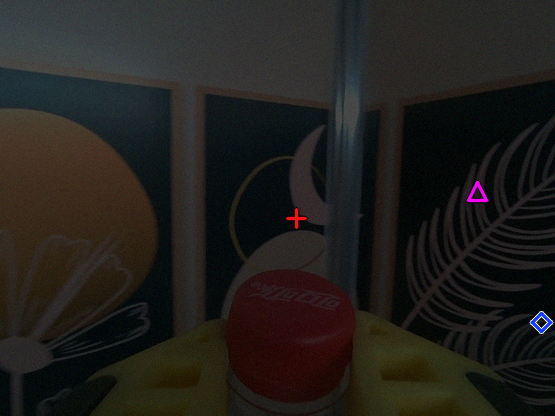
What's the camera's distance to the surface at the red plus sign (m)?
0.549 m
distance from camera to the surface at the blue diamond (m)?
0.346 m
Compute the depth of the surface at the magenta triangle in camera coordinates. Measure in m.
0.395 m
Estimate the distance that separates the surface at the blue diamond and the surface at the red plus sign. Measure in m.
0.330 m
